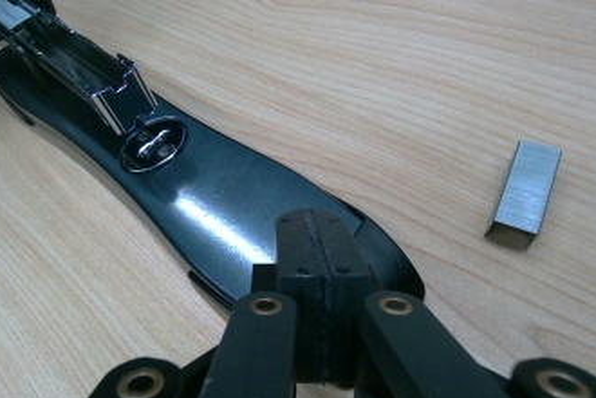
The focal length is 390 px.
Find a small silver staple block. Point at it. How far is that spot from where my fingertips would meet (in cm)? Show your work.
Where the fingertips would meet: pixel (304, 239), depth: about 11.2 cm
Small silver staple block: pixel (521, 210), depth: about 11.7 cm
Forward = object depth - fingertip depth = 11.7 - 11.2 = 0.5 cm
Right of the fingertips: about 6.6 cm
Down from the fingertips: about -0.8 cm
Total distance = sqrt(forward^2 + right^2 + down^2) = sqrt(0.5^2 + 6.6^2 + (-0.8)^2) = 6.7 cm
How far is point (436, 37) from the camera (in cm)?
18.0
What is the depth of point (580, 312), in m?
0.109
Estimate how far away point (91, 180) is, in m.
0.169
